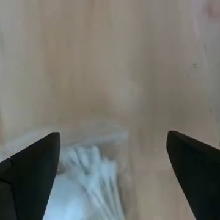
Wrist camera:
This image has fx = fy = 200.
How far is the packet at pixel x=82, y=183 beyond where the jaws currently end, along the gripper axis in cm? approx. 0.5 cm
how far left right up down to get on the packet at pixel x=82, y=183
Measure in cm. left by 2.1 cm, down by 3.2 cm
